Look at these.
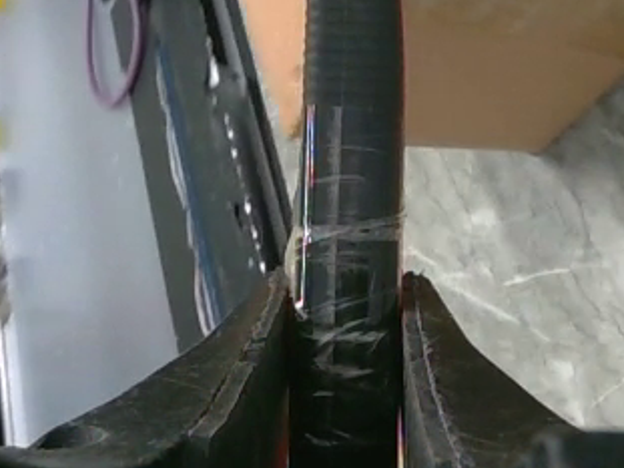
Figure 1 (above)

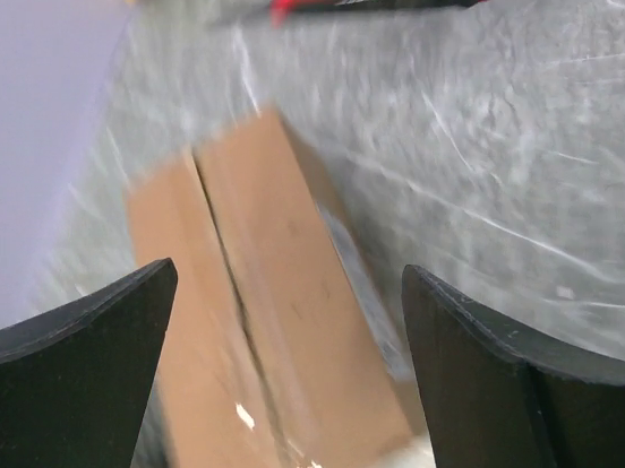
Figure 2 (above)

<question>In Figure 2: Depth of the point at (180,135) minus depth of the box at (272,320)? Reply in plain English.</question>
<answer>by 22.7 centimeters</answer>
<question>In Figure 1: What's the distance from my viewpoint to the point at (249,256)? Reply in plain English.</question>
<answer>The point at (249,256) sits about 45.8 centimeters away.</answer>
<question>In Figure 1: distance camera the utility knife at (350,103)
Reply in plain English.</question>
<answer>Roughly 12.3 centimeters from the viewpoint.</answer>
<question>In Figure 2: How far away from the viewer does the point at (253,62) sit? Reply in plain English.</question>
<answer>51.7 centimeters or so.</answer>
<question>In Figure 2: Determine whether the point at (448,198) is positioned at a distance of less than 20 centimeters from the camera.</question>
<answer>No.</answer>
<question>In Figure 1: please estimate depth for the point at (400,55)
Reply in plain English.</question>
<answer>The camera is 12.6 centimeters from the point at (400,55).</answer>
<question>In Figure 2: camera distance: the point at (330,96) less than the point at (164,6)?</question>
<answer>Yes.</answer>
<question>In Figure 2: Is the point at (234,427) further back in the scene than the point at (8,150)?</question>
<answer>No.</answer>
